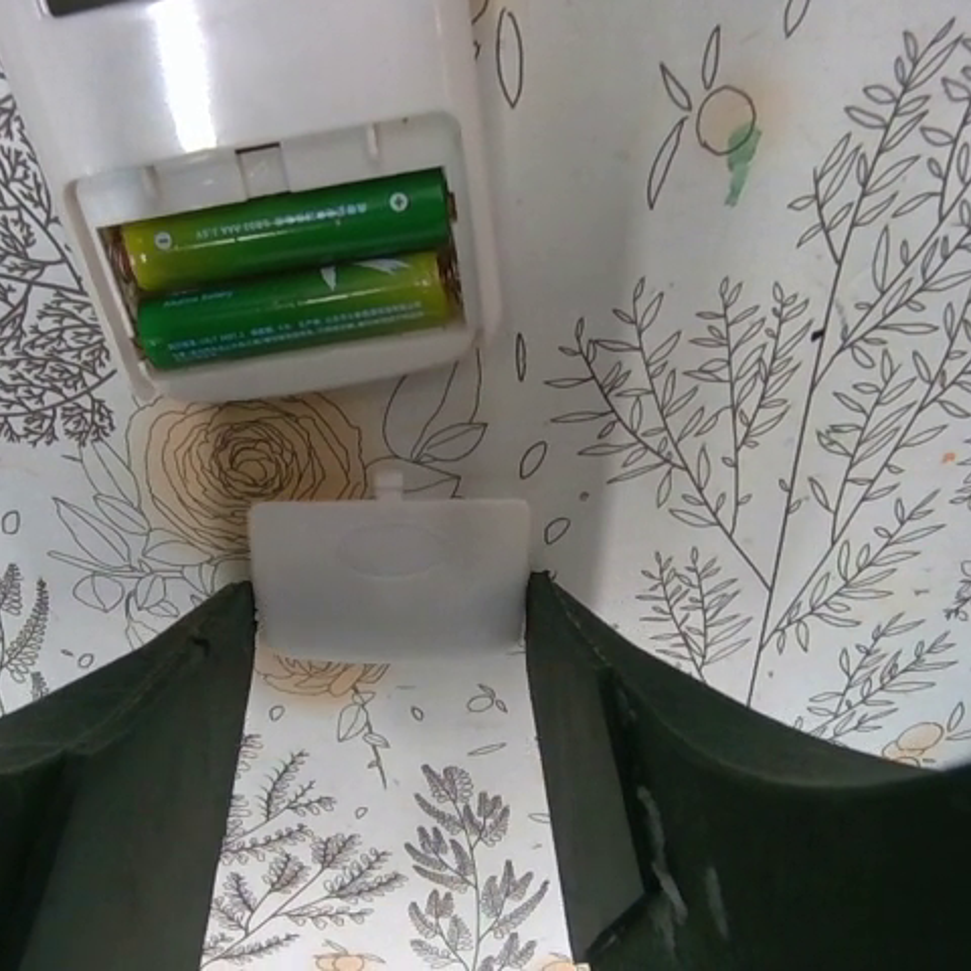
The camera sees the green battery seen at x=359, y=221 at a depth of 10.0 cm.
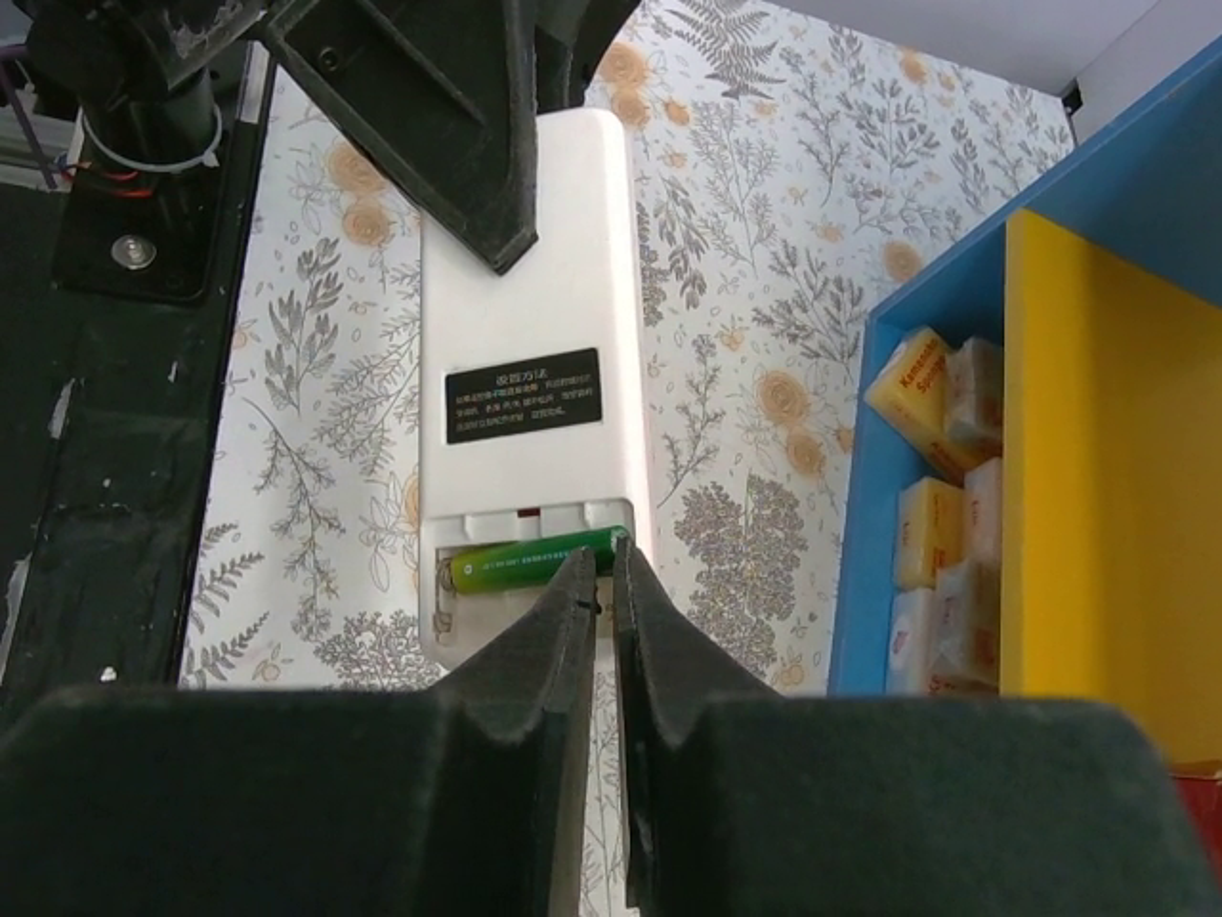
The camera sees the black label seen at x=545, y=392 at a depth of 16.6 cm.
